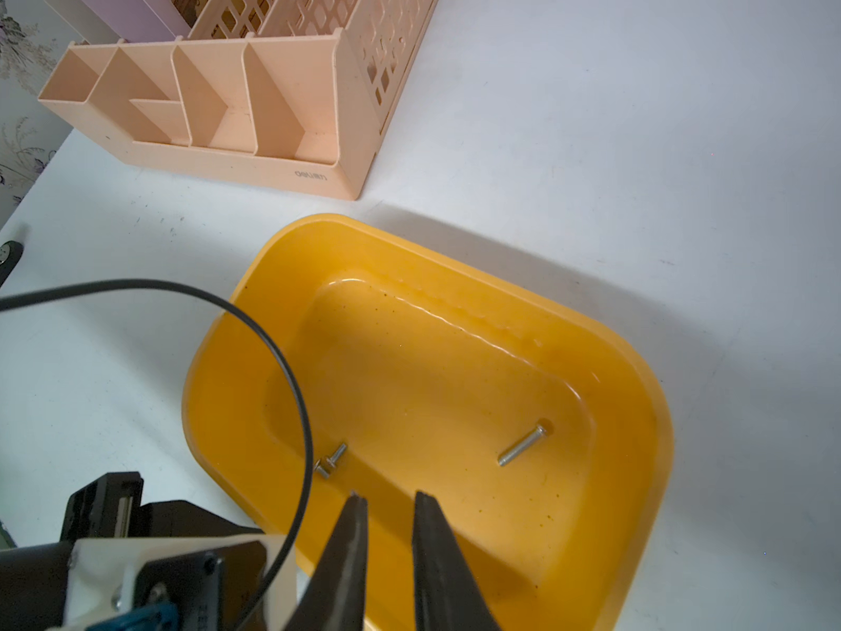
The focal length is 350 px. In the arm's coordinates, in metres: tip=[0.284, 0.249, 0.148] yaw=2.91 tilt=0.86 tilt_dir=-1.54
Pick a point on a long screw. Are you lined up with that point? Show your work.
Long screw: pixel (523, 445)
Going straight down, the gripper lands at: (447, 483)
Offset right in the image ≈ 0.047 m
Offset up in the image ≈ 0.020 m
Image right, in the arm's axes = (cos(yaw), sin(yaw)) = (cos(2.91), sin(2.91)) = (-0.973, 0.230)
Image up, in the arm's axes = (-sin(yaw), cos(yaw)) = (-0.230, -0.973)
Move = offset right × image right + offset up × image up = 0.047 × (-0.973, 0.230) + 0.020 × (-0.230, -0.973) = (-0.050, -0.009) m
Goal = tip + move = (0.284, 0.249) + (-0.050, -0.009) = (0.234, 0.240) m
Length of the move = √((-0.050)² + (-0.009)²) = 0.051 m
Lined up (within 0.02 m)? 0.051 ≥ 0.02, so no
